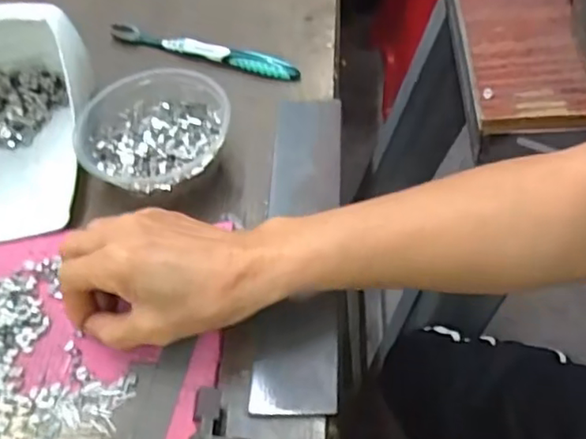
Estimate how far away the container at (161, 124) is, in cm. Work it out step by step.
Edges: (74, 131), (228, 131)
Real size parallel to the image plane ~ 11.0 cm
Size in pixels = 228 - 74 = 154 px
Focal length ~ 630 px
Depth = focal length * real size / size in pixels = 630 * 11.0 / 154 = 45.0 cm
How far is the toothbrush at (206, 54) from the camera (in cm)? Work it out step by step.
Edges: (111, 31), (300, 74)
Real size parallel to the image plane ~ 16.6 cm
Size in pixels = sqrt((300 - 111)**2 + (74 - 31)**2) = 194 px
Depth = focal length * real size / size in pixels = 630 * 16.6 / 194 = 53.9 cm
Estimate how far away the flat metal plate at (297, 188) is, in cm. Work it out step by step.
Edges: (297, 102), (293, 417)
Real size parallel to the image plane ~ 21.1 cm
Size in pixels = sqrt((297 - 293)**2 + (417 - 102)**2) = 315 px
Depth = focal length * real size / size in pixels = 630 * 21.1 / 315 = 42.2 cm
